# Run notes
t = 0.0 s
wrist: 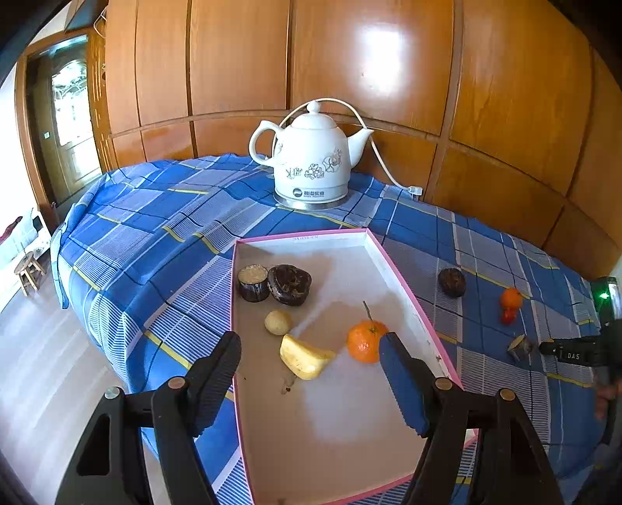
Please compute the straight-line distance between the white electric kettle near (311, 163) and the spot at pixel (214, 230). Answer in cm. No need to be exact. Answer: 19
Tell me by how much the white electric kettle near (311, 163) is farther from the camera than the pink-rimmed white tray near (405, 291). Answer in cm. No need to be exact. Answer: 12
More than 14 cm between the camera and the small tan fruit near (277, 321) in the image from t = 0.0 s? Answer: yes
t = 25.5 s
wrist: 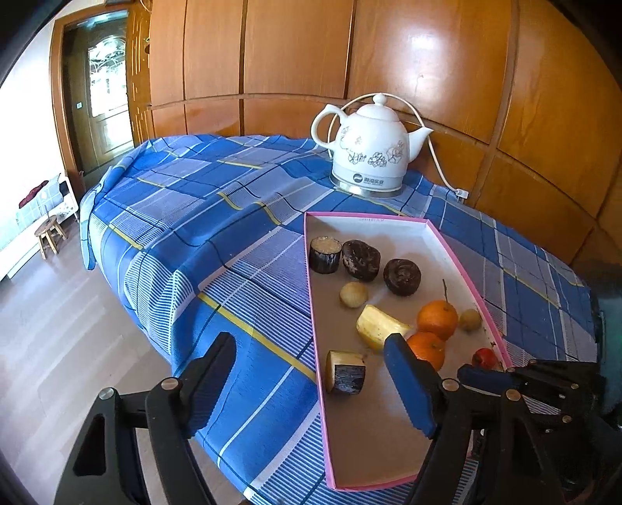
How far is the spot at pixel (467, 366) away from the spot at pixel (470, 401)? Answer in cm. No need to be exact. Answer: 13
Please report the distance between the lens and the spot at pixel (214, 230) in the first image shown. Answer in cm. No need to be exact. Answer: 35
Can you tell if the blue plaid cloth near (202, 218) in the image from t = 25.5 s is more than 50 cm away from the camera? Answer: no
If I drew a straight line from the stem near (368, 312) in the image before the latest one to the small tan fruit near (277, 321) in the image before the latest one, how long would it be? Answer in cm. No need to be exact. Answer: 10
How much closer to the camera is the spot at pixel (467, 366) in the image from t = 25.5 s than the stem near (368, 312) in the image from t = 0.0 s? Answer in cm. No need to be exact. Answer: 10
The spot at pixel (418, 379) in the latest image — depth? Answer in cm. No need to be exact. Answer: 8
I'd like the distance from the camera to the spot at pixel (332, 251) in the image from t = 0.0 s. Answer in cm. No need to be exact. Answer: 33
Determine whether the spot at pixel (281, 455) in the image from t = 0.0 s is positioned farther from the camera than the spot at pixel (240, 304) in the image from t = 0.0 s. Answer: no
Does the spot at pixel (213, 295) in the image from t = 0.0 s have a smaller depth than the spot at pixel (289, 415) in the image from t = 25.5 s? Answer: no
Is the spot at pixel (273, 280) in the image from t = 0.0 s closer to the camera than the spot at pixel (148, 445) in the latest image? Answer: yes
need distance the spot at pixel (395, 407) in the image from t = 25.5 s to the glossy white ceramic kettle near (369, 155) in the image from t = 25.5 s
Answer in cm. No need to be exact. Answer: 38
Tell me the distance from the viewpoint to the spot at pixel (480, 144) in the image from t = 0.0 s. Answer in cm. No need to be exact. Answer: 37
